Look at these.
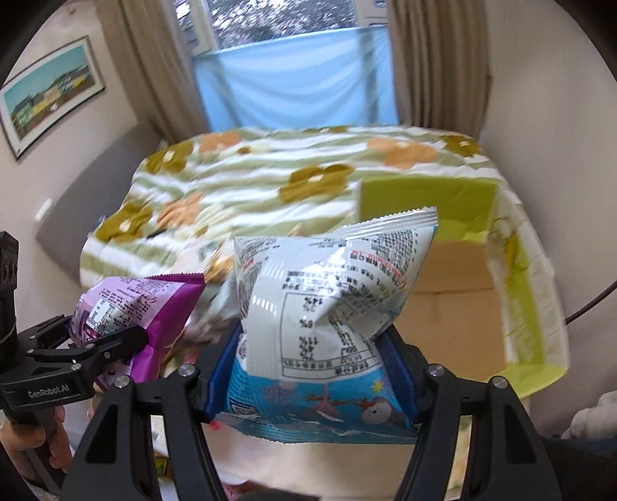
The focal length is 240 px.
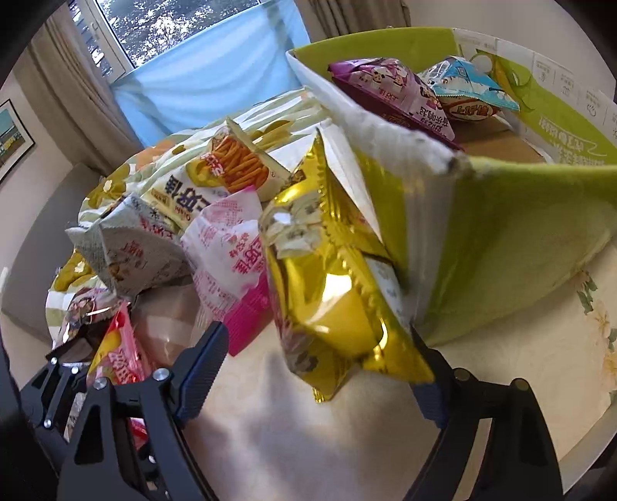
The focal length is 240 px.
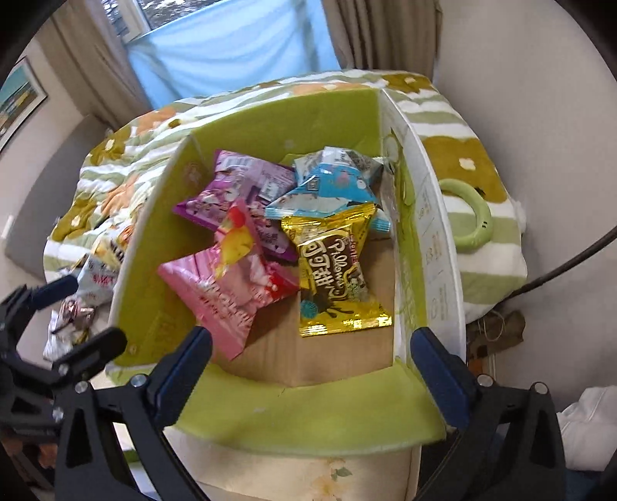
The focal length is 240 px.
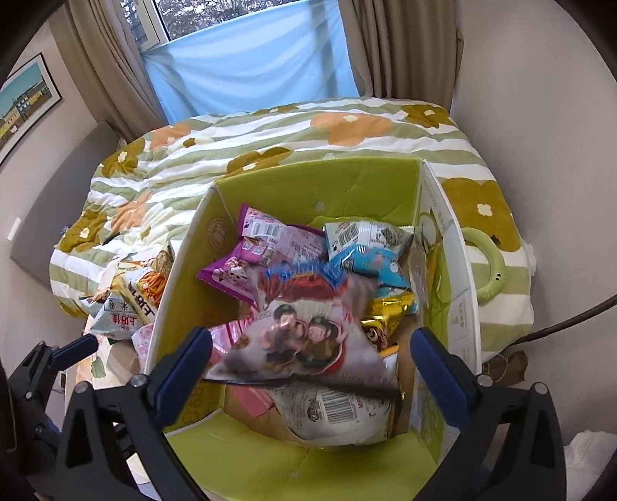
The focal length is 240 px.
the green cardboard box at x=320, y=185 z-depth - 10.0 inches.
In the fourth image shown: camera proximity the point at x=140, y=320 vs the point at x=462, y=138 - The point at x=140, y=320.
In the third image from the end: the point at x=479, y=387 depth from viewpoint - 2.3 inches.
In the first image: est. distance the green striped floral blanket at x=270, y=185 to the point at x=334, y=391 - 34.5 inches.
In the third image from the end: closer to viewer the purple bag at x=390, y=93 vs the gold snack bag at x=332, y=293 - The gold snack bag.
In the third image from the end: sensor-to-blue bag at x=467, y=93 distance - 5.7 inches.
